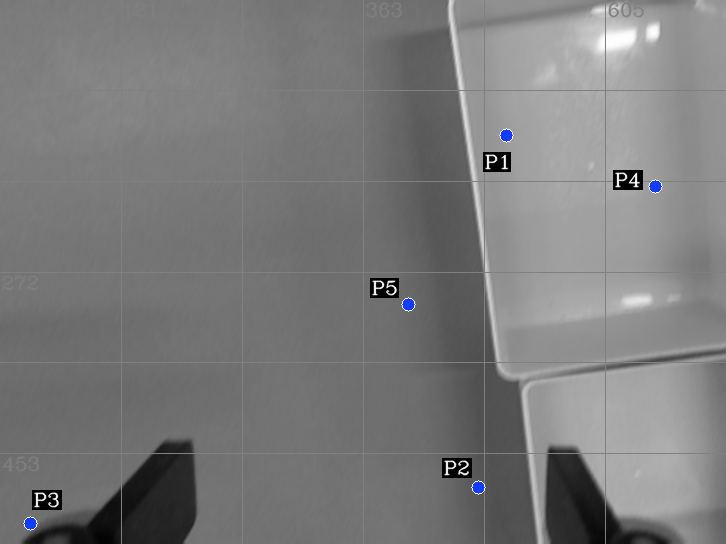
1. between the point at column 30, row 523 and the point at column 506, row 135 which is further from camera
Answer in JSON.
{"estimate": "point at column 30, row 523"}
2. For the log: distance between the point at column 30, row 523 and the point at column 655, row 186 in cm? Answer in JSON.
{"estimate_cm": 73.7}
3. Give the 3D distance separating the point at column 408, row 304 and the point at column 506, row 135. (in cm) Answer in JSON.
{"estimate_cm": 19.0}
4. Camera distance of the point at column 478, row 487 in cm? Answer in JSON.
{"estimate_cm": 63.2}
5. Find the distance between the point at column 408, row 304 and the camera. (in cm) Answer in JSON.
{"estimate_cm": 59.9}
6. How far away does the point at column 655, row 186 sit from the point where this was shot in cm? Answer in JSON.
{"estimate_cm": 55.1}
